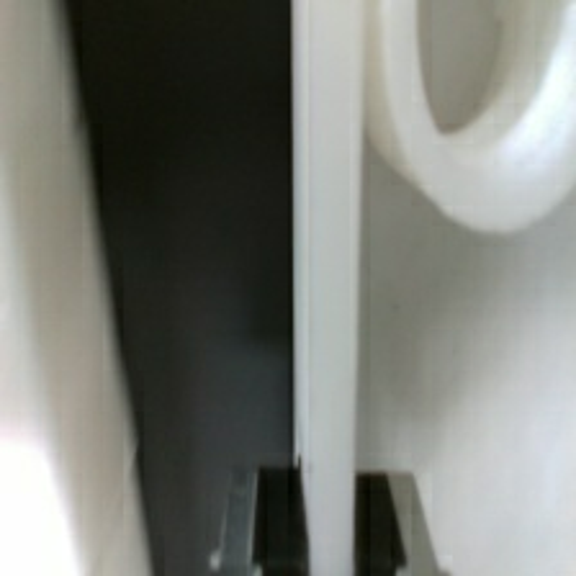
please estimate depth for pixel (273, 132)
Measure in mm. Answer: 110 mm
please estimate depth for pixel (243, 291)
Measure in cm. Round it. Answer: 12 cm
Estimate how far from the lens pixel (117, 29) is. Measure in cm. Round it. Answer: 11 cm
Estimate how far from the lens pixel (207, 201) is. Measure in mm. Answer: 113 mm
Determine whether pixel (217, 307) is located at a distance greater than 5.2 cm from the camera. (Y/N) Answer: Y
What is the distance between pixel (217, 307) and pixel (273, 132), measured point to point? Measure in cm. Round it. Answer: 3 cm
